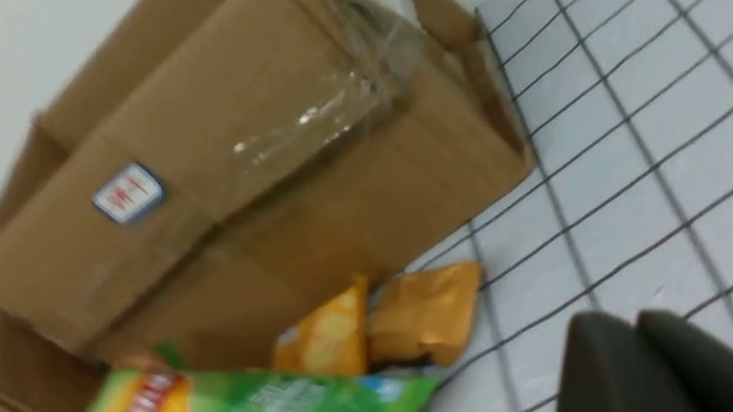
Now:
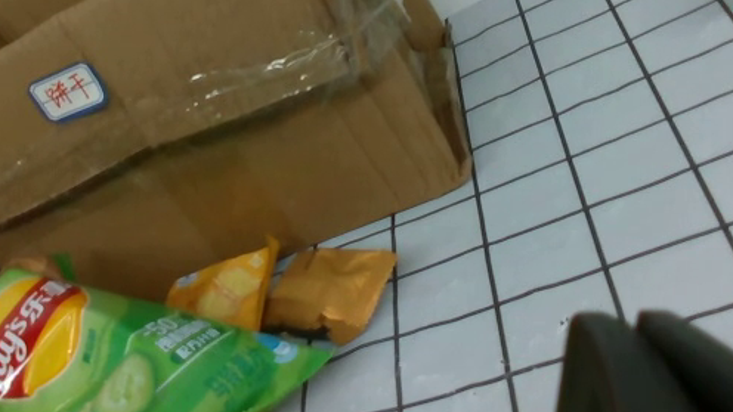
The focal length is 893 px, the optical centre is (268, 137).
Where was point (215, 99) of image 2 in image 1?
[262, 163]
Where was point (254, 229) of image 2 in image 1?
[339, 270]
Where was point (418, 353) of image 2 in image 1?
[524, 356]
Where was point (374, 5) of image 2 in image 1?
[386, 30]
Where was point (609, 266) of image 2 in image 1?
[691, 221]
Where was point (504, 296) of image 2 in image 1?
[595, 277]
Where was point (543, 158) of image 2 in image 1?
[601, 126]
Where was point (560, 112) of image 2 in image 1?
[607, 74]
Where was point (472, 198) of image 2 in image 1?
[541, 185]
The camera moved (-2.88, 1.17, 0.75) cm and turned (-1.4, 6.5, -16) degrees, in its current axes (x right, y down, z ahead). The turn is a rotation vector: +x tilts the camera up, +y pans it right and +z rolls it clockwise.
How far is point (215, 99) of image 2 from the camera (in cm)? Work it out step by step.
In image 1: (262, 163)
Lens distortion: small
Without the rotation = (262, 163) rotated by (1.4, -6.5, 16) degrees = (158, 125)
Shift in x = 158 − 215 = -57 px
Pixels from centre = 158 − 268 = -110 px
Depth = (focal length × move right − pixels from centre × move ahead) / shift = (893 × (-2.88) − (-110) × 0.75) / (-57) = (-2571.84 − (-82.5)) / (-57) = -2489.34 / (-57) = 43.7 cm
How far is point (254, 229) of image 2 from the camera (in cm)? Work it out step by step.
In image 1: (339, 270)
Lens distortion: small
Without the rotation = (339, 270) rotated by (1.4, -6.5, 16) degrees = (203, 248)
Shift in x = 203 − 254 = -51 px
Pixels from centre = 203 − 268 = -65 px
Depth = (focal length × move right − pixels from centre × move ahead) / shift = (893 × (-2.88) − (-65) × 0.75) / (-51) = (-2571.84 − (-48.75)) / (-51) = -2523.09 / (-51) = 49.5 cm
